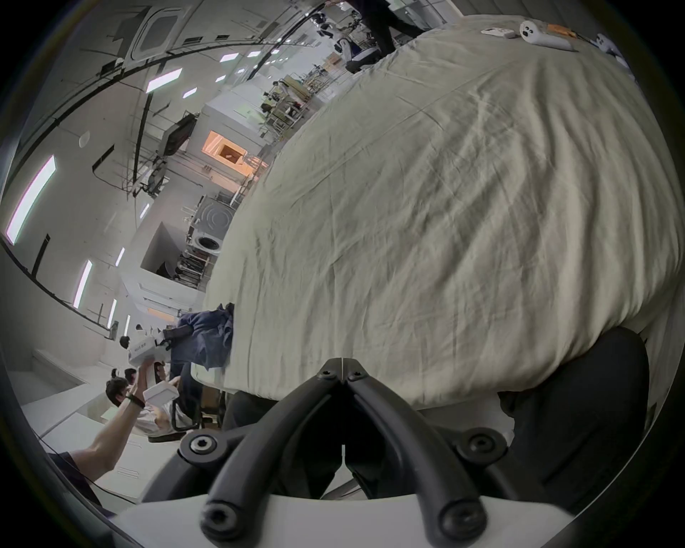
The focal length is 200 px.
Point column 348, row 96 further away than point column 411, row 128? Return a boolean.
True

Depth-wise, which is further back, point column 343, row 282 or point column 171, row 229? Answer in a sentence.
Of point column 343, row 282 and point column 171, row 229, the camera is farther from point column 171, row 229.

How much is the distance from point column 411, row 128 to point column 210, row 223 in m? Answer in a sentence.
Taking depth into account, point column 411, row 128 and point column 210, row 223 are 2.903m apart.

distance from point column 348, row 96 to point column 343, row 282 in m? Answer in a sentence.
A string stretched from point column 348, row 96 to point column 343, row 282 would measure 0.721m.

